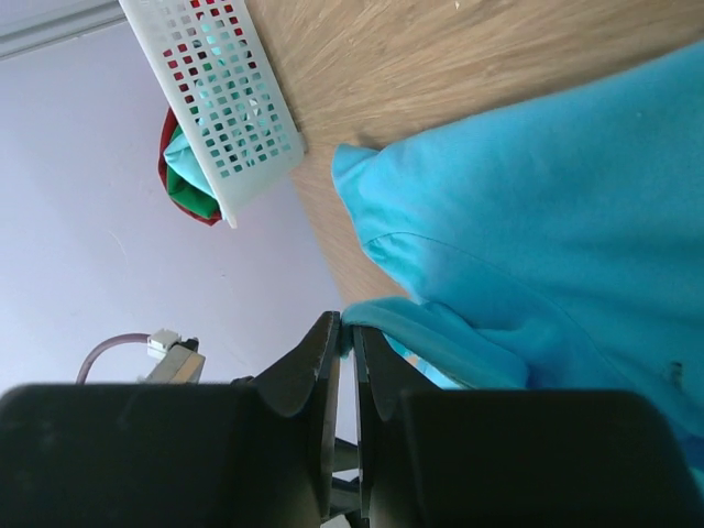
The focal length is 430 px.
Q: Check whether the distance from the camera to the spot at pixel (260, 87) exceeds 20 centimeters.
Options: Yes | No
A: Yes
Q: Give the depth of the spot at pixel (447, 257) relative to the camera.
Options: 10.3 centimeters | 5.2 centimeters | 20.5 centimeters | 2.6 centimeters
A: 20.5 centimeters
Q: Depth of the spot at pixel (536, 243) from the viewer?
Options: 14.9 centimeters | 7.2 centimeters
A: 14.9 centimeters
